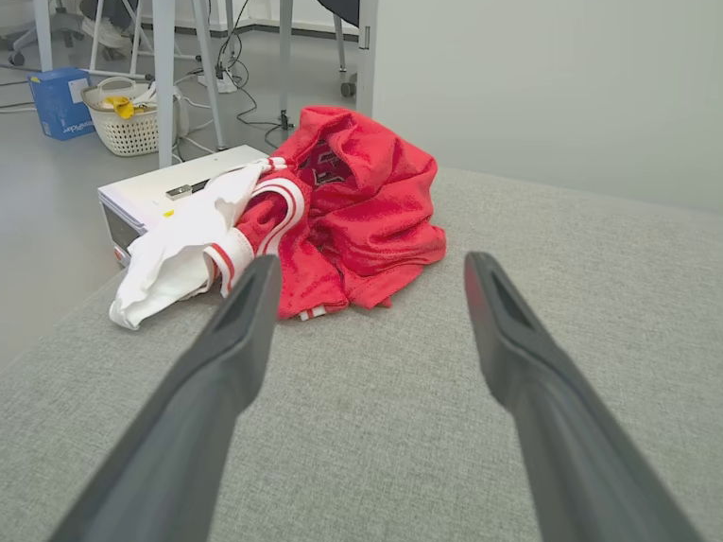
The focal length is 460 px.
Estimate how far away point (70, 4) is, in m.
1.952
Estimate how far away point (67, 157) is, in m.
1.296
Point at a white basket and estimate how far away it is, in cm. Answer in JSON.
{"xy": [126, 132], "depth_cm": 118.9}
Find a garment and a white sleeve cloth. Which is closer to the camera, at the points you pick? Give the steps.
Garment: at (336, 216), depth ~ 31.1 cm
White sleeve cloth: at (172, 270), depth ~ 27.4 cm
Depths: 27.4 < 31.1
Closer to the camera: white sleeve cloth
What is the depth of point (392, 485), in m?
0.199
